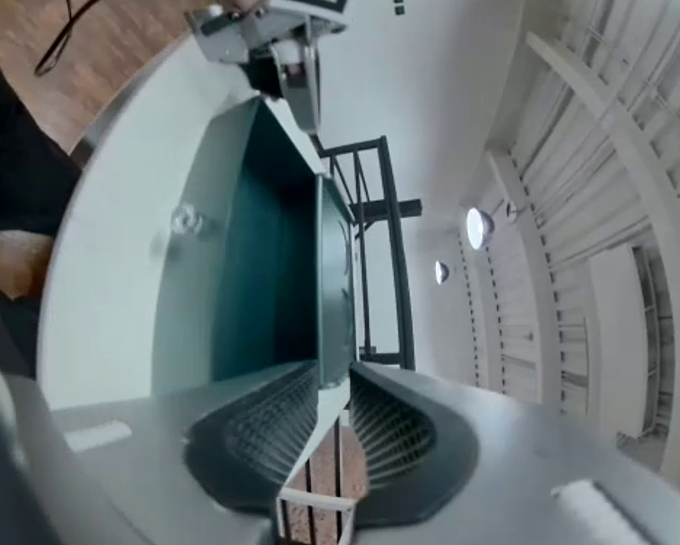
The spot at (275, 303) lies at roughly 0.24 meters from the camera.
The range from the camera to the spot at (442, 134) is 2.46 meters.
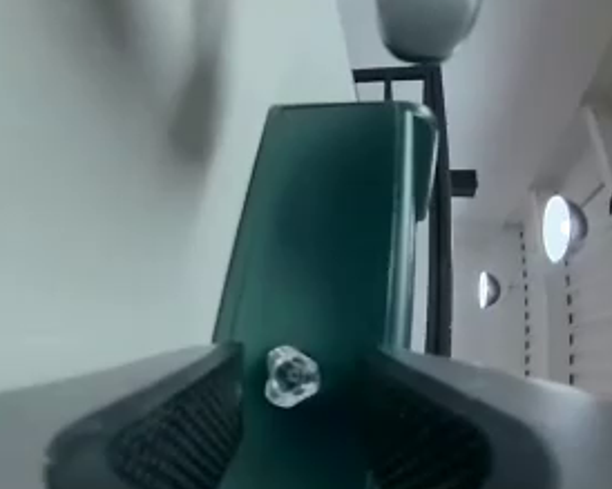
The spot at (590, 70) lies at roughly 2.09 meters from the camera.
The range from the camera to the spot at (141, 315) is 0.09 meters.
